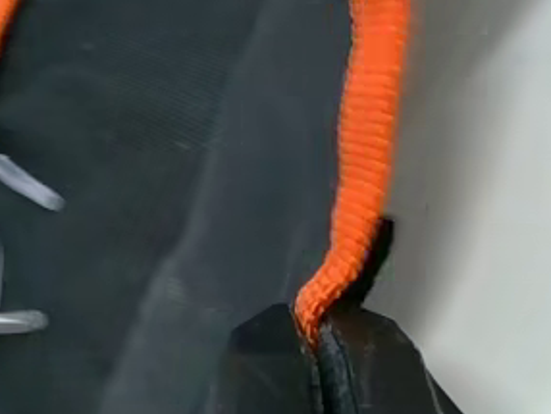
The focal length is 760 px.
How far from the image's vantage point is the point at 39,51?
180 mm

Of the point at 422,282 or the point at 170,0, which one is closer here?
the point at 422,282

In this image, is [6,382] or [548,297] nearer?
[548,297]

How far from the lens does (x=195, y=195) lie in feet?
0.46

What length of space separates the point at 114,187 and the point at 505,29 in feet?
0.26

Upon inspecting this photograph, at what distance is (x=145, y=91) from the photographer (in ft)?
0.52

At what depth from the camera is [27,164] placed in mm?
168

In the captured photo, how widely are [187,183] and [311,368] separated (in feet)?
0.24

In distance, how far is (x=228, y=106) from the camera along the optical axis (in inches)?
5.63

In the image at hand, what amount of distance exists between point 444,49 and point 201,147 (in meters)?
0.05

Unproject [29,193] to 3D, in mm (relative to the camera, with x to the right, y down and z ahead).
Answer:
(-53, -3, 162)

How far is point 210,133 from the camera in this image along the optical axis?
145 mm

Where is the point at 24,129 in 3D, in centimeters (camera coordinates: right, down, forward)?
(-5.8, -1.8, 17.3)

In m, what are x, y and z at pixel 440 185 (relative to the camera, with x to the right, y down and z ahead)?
(0.024, -0.003, 0.113)

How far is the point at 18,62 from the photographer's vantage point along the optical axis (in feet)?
0.60

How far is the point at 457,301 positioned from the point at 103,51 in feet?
0.34

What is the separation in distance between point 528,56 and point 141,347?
3.05 inches

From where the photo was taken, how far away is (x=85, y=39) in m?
0.17

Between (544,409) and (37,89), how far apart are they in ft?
0.43

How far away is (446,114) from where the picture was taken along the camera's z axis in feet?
0.39

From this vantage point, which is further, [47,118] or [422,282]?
[47,118]
